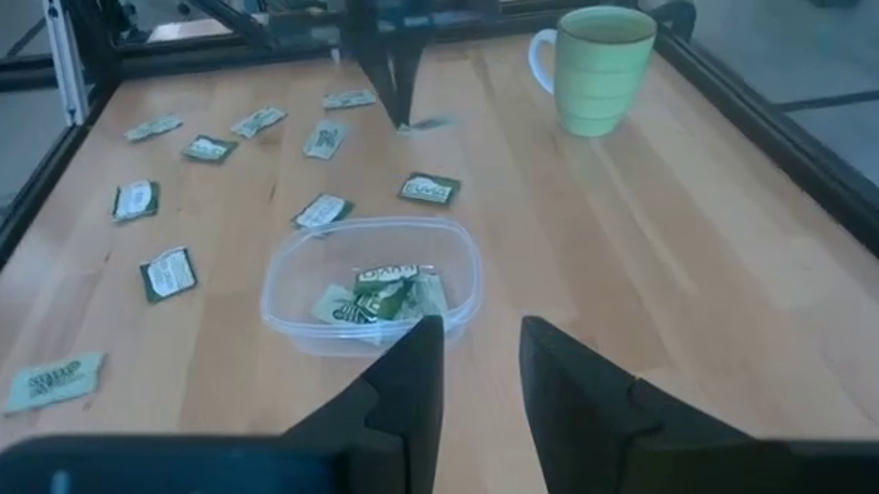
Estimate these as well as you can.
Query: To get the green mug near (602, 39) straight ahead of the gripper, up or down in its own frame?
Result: In gripper coordinates, pointing straight at the green mug near (602, 39) requires the gripper to move up.
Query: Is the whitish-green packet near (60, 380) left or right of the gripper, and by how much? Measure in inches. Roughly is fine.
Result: Roughly 11in left.
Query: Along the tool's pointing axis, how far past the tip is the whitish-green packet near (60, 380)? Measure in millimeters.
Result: About 186mm.
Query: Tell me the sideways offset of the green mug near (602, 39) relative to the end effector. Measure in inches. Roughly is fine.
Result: 5in right to line up with the green mug near (602, 39).
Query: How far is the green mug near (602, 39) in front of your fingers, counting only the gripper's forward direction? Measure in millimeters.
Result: About 375mm.
